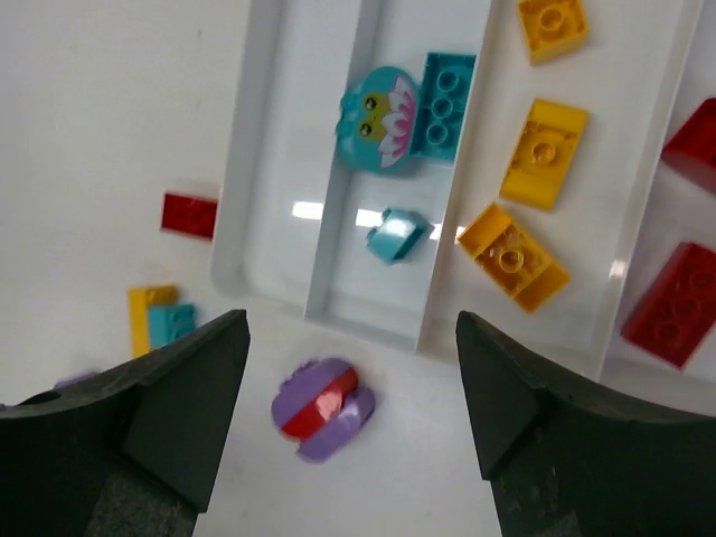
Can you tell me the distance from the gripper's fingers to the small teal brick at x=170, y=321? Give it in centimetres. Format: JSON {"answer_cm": 25.1}
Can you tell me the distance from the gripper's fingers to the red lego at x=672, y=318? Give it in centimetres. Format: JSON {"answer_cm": 19.0}
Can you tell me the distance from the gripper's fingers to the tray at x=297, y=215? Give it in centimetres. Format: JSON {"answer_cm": 19.6}
